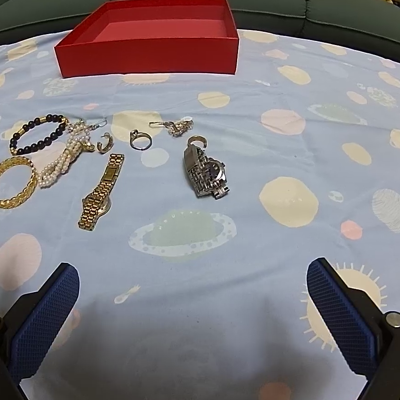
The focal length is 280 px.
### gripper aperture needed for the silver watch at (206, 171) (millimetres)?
around 29 mm

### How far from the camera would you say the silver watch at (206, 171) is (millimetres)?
around 218 mm

